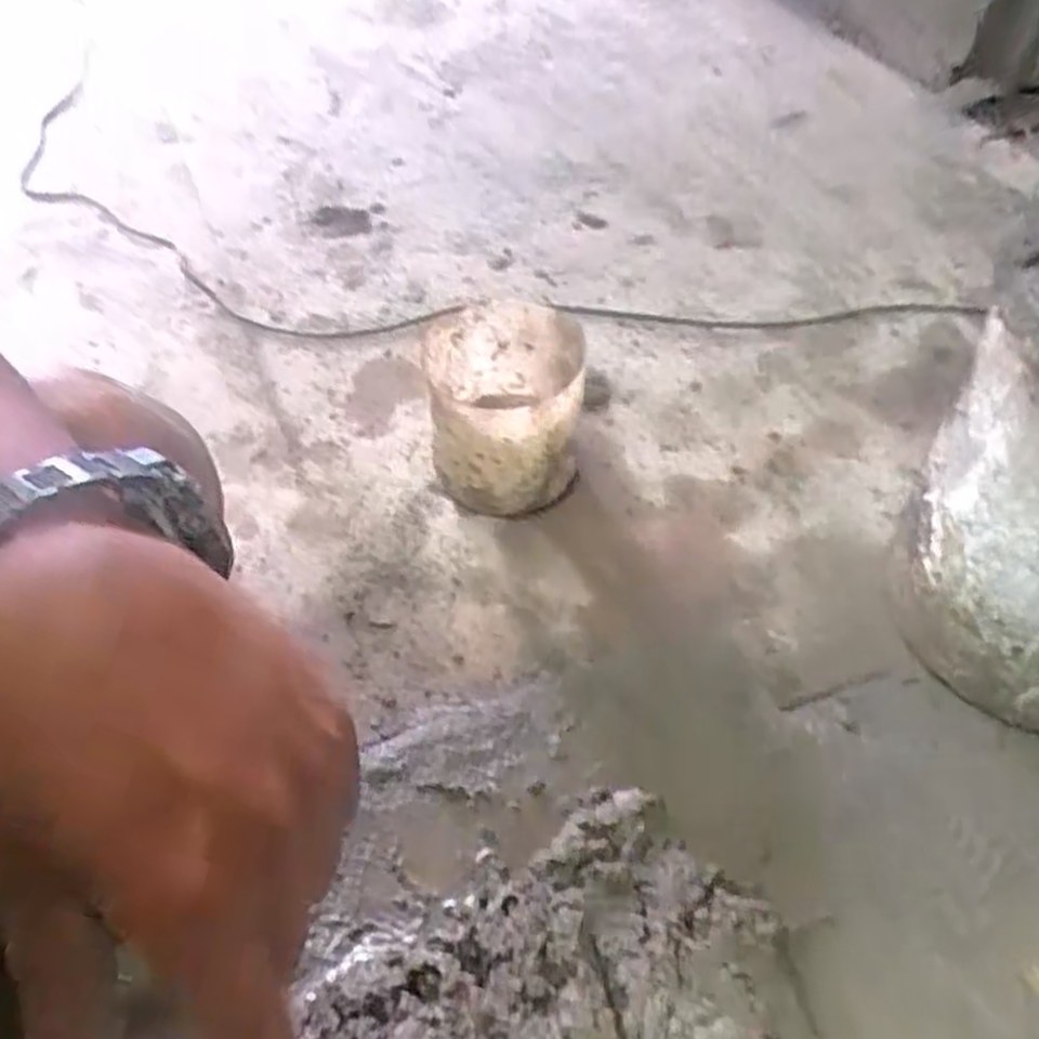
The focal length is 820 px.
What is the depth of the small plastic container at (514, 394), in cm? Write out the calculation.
Opposite edges: (506, 299), (506, 516)
True size ≈ 21.8 cm
Apparent size = 516 - 299 = 217 px
Distance = focal length · true size / apparent size = 820 · 21.8 / 217 = 82.4 cm
